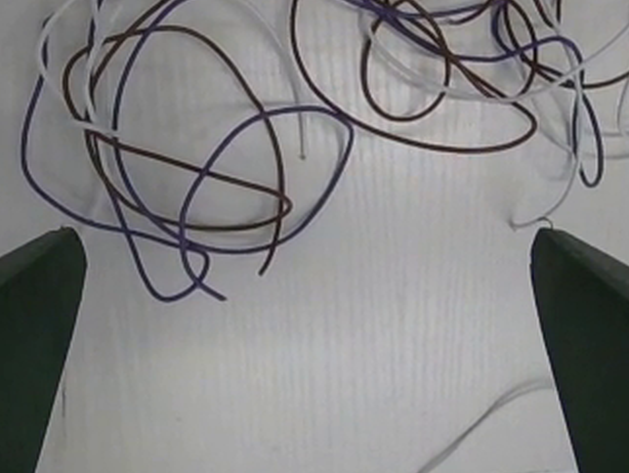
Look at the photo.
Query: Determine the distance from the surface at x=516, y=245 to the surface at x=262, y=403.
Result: Roughly 11.8 cm in a straight line.
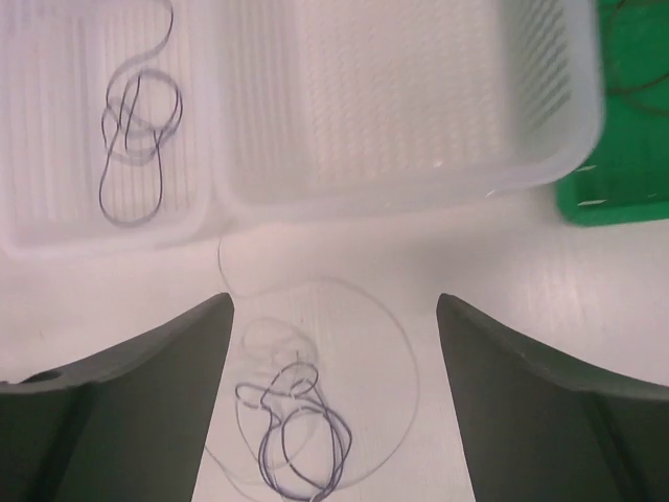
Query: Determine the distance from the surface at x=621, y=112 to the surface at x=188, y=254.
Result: Roughly 43.0 cm in a straight line.
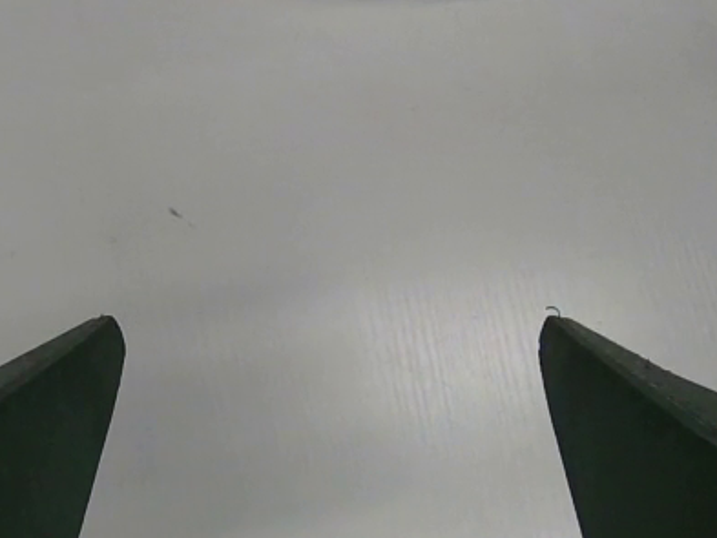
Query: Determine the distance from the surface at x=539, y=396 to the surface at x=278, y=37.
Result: Roughly 22.8 cm in a straight line.
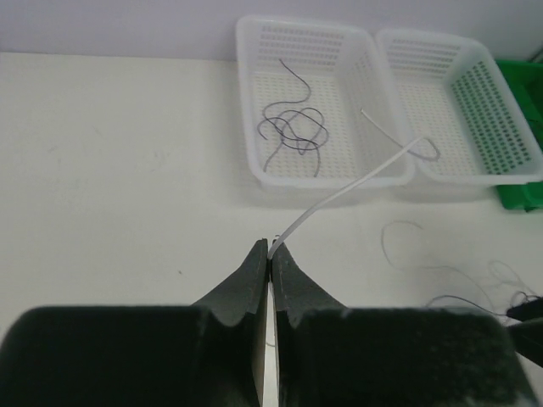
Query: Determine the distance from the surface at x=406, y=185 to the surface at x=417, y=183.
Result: Roughly 2.1 cm in a straight line.
